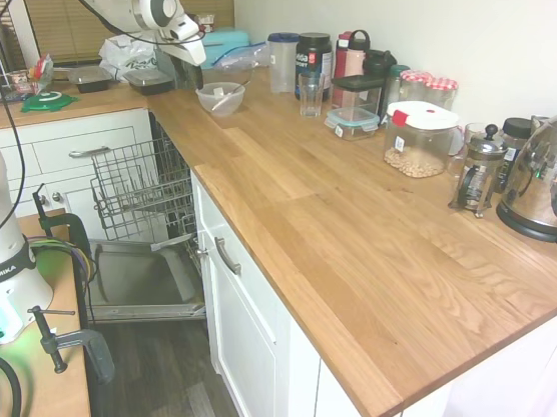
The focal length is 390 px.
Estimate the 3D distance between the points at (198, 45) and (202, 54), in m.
0.027
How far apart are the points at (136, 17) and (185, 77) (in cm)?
31.3
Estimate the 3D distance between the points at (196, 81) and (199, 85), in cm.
2.0
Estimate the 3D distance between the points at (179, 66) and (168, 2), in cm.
26.5
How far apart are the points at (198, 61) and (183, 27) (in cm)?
9.3
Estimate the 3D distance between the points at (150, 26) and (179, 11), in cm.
12.3
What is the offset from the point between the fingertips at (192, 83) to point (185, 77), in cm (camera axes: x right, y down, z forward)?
-2.6, -2.4, 2.0
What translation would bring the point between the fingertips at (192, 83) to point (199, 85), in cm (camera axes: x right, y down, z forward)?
2.9, 1.6, -4.0
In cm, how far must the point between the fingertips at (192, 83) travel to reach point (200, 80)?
5.9
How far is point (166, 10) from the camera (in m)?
0.939
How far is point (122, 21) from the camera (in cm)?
93.9
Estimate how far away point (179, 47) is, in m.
1.085
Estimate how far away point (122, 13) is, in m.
0.926
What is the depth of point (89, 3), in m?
0.870
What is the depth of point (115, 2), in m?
0.925
